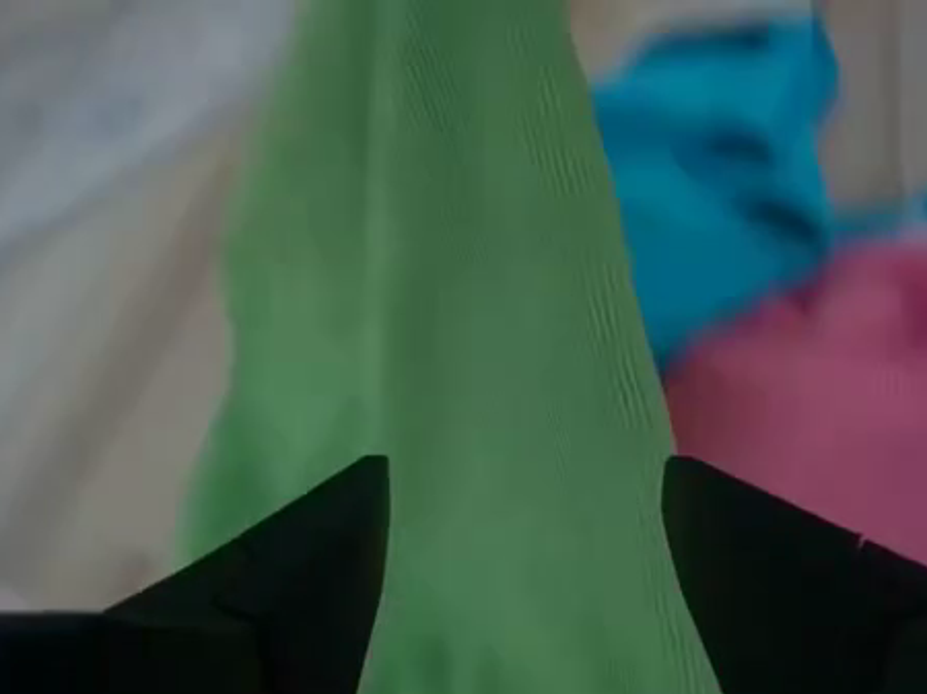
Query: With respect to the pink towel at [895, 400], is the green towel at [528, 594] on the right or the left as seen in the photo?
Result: left
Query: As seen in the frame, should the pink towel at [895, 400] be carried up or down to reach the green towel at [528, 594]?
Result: down
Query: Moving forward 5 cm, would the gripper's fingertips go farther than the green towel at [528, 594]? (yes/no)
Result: No
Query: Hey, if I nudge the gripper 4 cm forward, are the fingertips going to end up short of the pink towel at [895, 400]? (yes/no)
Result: Yes
